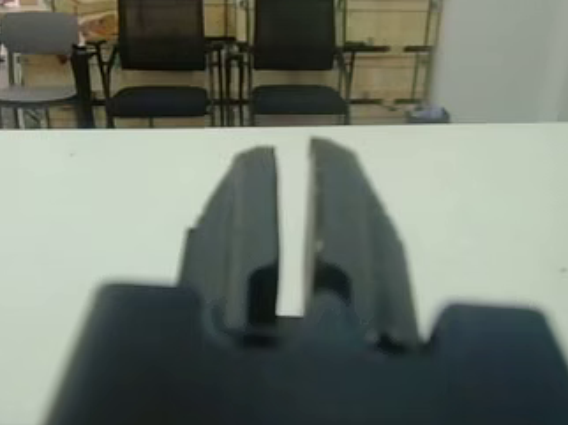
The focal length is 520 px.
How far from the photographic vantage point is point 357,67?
313.9cm

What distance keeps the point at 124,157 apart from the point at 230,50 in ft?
7.576

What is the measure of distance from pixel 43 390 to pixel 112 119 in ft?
7.812

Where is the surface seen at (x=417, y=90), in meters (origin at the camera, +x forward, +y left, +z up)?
(3.233, -0.833, 0.763)

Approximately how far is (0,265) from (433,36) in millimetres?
3171

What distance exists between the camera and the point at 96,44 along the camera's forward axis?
255.4cm

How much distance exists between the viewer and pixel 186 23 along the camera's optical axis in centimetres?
257.1

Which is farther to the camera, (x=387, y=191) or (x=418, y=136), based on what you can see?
(x=418, y=136)

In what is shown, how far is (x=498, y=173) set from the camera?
1.775ft

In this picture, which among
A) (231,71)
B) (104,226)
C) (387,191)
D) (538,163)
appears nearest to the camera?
(104,226)

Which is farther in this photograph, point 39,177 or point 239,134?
point 239,134

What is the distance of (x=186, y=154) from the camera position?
23.32 inches

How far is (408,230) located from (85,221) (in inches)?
10.17

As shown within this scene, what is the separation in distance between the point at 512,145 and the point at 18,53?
2.487m

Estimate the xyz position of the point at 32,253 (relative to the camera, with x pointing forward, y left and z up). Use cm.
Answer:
(37.1, 17.8, -2.9)

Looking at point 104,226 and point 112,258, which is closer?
point 112,258

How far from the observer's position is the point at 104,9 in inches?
106.10

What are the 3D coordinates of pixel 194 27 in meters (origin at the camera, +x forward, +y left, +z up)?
(2.584, 0.446, 0.929)

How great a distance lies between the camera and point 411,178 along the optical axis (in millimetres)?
519

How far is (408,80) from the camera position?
10.500 feet

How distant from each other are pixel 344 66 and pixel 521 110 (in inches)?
40.76

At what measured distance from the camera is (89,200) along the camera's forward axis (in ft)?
1.517

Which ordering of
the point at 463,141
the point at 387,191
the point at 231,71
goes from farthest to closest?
the point at 231,71 > the point at 463,141 > the point at 387,191
